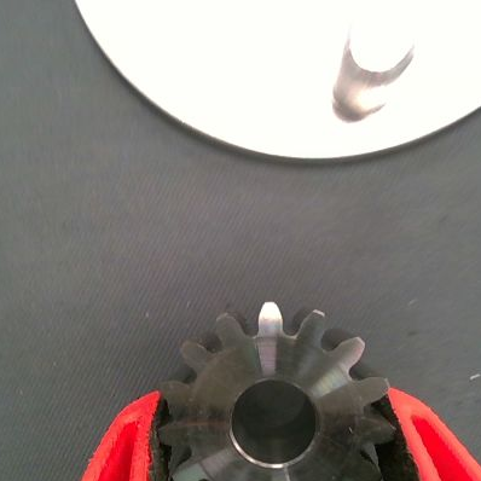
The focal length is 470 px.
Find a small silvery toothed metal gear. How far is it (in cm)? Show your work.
Location: (262, 447)
Edges: (171, 417), (388, 423)
Size in the image = sqrt((388 - 171)**2 + (423 - 417)**2) = 217 px
Real size ~ 3.8 cm
Distance = focal length * real size / size in the image = 470 * 3.8 / 217 = 8.2 cm
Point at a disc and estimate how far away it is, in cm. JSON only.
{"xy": [251, 73], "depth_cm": 11.5}
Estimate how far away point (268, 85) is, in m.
0.11
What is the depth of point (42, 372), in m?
0.13
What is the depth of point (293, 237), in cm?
12.3
